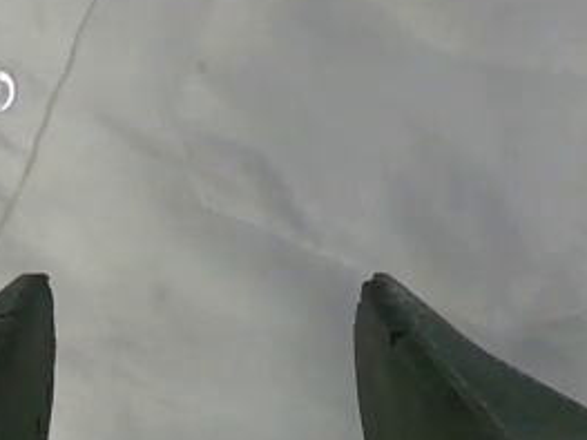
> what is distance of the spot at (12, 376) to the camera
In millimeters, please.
~110 millimeters
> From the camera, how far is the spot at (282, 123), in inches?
~9.6 inches
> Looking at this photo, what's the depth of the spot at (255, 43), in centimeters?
~24.4 centimeters
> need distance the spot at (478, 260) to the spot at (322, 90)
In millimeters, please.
~56 millimeters
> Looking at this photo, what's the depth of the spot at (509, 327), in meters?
~0.236 meters
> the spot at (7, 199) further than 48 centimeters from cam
no
